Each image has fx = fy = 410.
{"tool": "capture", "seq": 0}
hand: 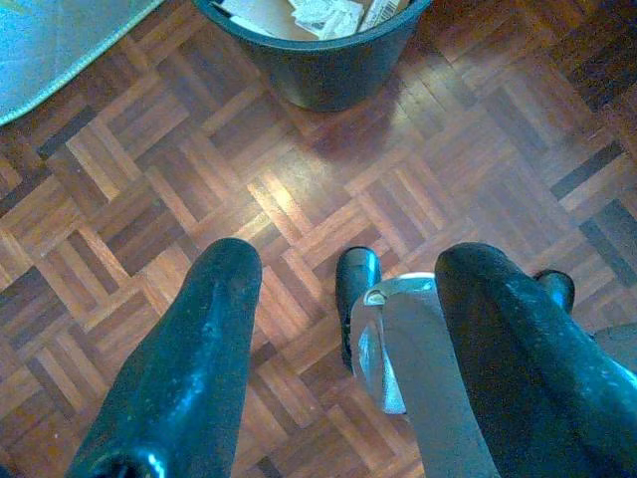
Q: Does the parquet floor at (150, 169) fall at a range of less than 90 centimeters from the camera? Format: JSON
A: {"result": true}
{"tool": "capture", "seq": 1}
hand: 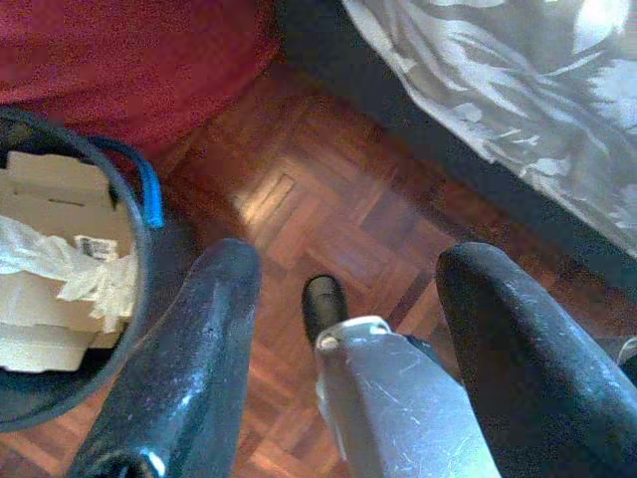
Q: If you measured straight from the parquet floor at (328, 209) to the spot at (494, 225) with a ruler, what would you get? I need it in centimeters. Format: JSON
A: {"result_cm": 26.7}
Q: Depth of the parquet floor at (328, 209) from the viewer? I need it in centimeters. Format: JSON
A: {"result_cm": 64.3}
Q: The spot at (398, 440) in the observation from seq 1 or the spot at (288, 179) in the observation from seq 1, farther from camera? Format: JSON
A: {"result": "spot at (288, 179) in the observation from seq 1"}
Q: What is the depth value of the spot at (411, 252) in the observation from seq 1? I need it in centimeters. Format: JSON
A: {"result_cm": 64.4}
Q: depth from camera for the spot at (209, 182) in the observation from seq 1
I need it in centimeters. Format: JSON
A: {"result_cm": 64.0}
